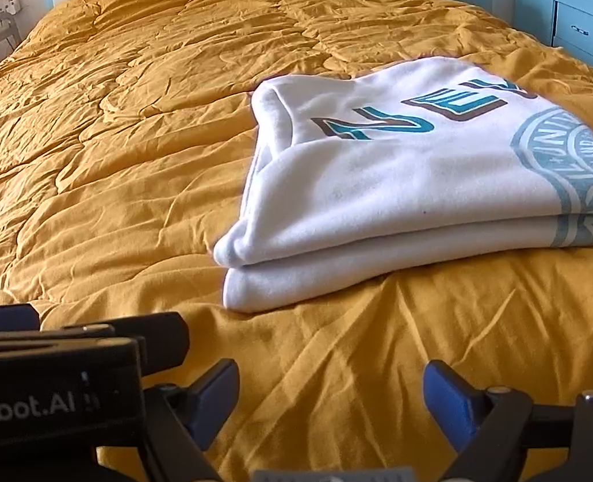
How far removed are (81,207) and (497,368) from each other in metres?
0.329

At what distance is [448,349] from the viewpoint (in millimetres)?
185

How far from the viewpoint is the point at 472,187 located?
206mm

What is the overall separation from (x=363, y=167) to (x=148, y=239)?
6.01 inches

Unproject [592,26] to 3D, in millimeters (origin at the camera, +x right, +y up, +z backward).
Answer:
(1271, 981, -1390)

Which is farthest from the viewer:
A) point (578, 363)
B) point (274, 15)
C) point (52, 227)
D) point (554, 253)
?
point (274, 15)

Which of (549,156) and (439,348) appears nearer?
(439,348)

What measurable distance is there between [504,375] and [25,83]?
1340mm

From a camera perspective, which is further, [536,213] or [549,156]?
[549,156]

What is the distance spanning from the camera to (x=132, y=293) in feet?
0.752

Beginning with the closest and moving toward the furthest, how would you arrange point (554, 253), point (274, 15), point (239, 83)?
point (554, 253), point (239, 83), point (274, 15)

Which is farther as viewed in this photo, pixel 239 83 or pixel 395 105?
pixel 239 83

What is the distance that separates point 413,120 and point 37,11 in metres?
2.254

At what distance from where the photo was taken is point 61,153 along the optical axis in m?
0.506

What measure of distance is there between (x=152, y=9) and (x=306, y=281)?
156.7 centimetres

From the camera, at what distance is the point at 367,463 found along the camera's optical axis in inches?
6.64

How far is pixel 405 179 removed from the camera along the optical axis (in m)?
0.218

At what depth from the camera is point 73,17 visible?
4.507 ft

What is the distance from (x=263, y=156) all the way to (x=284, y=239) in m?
0.116

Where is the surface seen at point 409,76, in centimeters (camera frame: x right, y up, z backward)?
(12.0, 18.1, -43.4)

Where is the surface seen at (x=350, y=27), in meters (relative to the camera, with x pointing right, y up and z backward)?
(0.094, 0.404, -0.737)

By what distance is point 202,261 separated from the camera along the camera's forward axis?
260 mm

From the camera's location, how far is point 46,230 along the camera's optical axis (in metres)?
0.324
